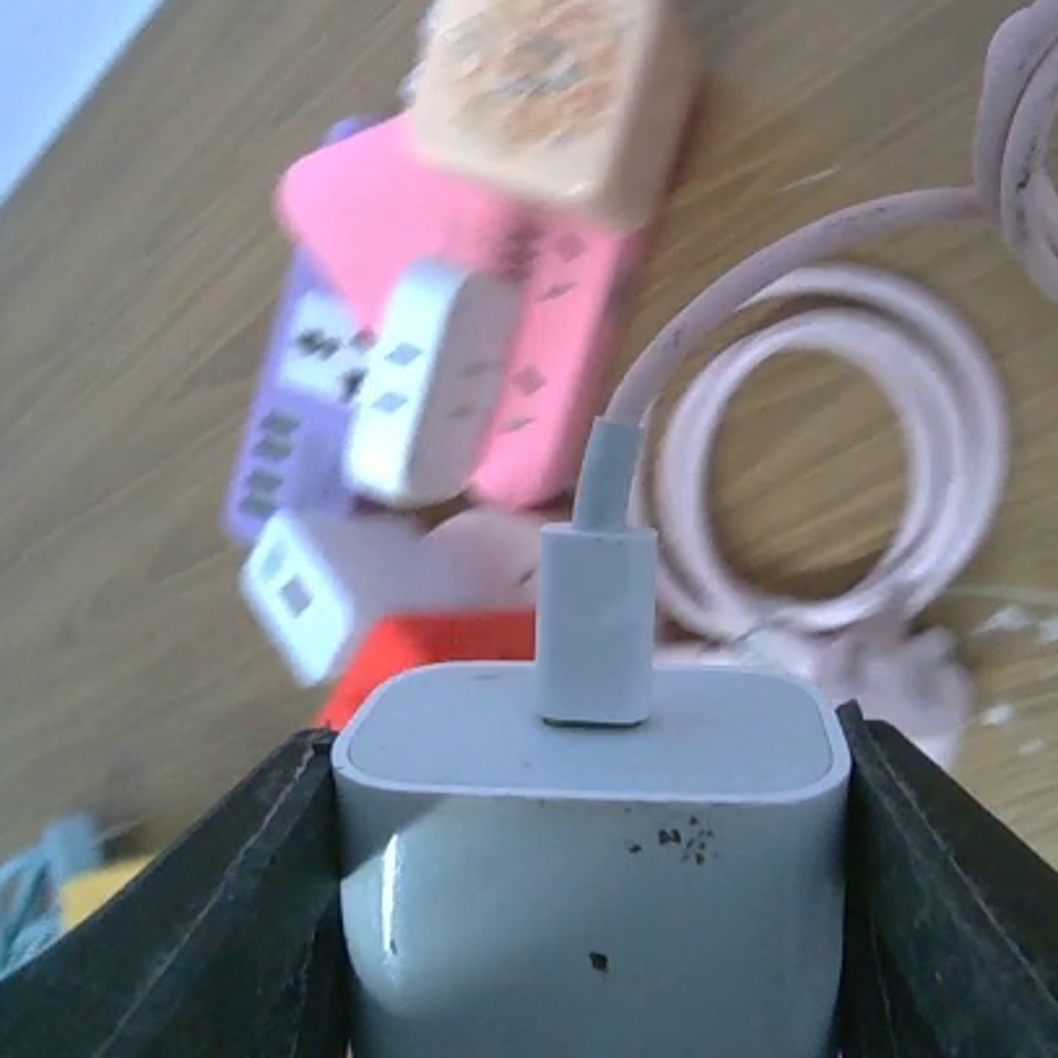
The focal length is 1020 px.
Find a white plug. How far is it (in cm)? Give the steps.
Pixel: (430, 396)
Opposite edges: (391, 506), (467, 268)
Size in the image = sqrt((467 - 391)**2 + (506 - 268)**2) = 250 px
Real size ~ 6.4 cm
Depth = focal length * real size / size in the image = 1020 * 6.4 / 250 = 26.1 cm
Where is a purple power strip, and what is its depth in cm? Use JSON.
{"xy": [289, 458], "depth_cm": 36.6}
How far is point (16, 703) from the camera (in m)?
0.57
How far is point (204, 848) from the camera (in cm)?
7.0
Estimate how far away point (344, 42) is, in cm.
43.5
